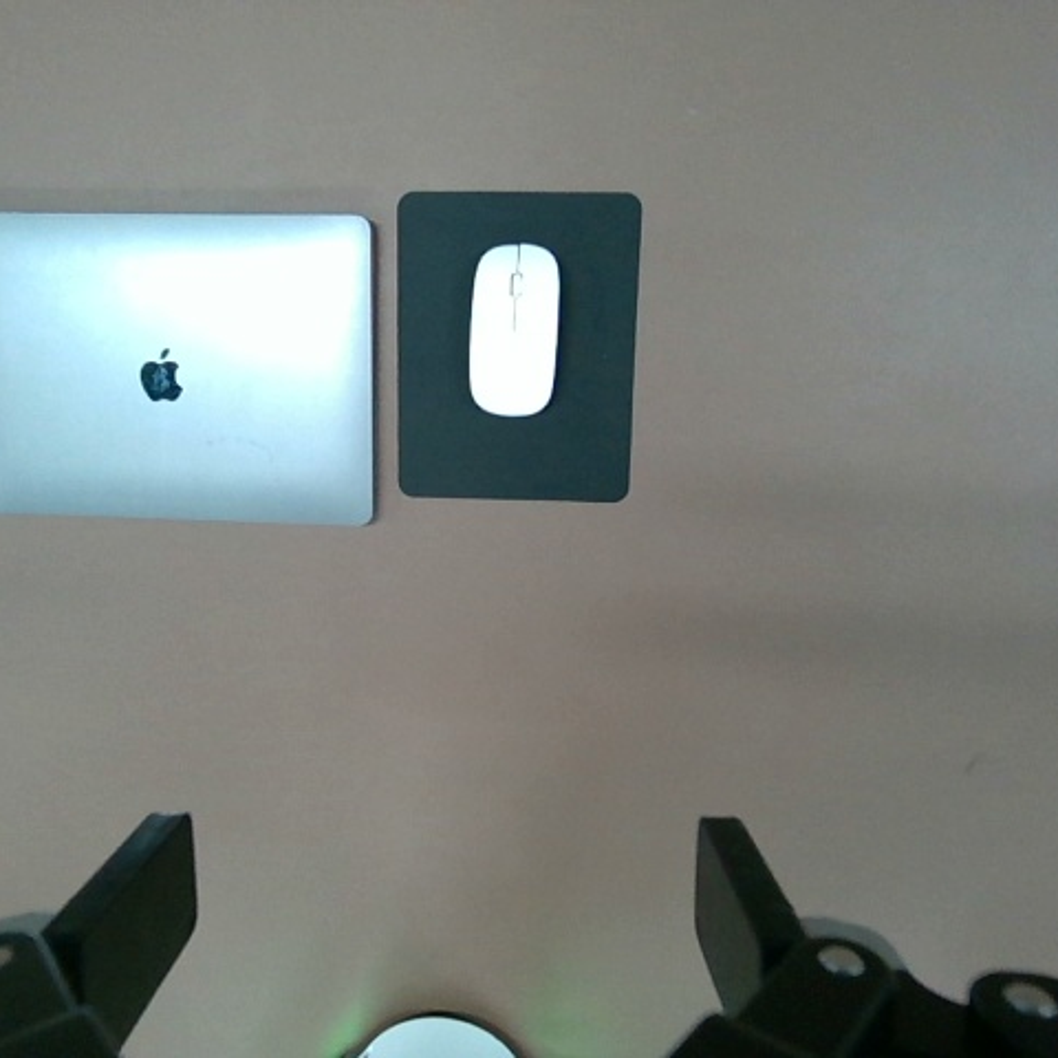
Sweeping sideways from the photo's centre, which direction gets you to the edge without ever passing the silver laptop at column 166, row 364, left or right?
right
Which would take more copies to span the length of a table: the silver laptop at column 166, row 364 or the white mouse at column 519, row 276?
the white mouse
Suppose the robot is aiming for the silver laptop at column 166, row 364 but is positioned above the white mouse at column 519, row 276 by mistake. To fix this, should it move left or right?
left
